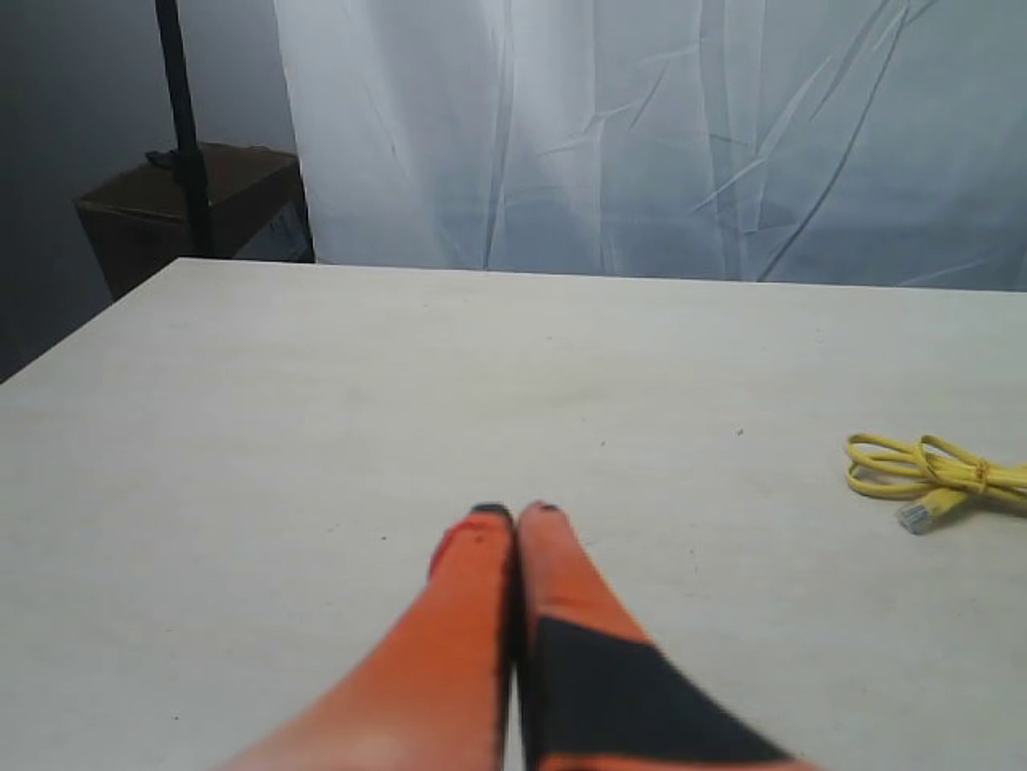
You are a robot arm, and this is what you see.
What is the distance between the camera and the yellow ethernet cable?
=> Approximately 16.6 inches.
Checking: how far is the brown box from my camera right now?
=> Approximately 34.8 inches.
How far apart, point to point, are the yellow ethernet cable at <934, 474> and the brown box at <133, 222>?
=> Approximately 32.3 inches.
